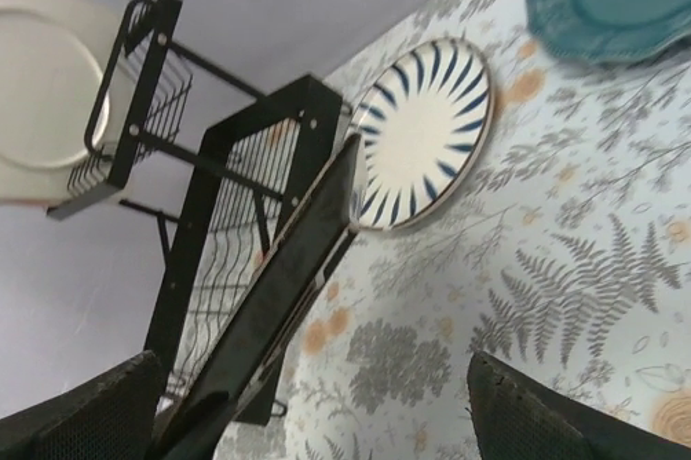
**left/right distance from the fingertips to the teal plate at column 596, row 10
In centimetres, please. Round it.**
Right 22 cm.

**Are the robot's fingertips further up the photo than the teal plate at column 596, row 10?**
No.

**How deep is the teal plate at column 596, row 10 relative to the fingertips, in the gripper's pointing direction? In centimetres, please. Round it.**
~35 cm.

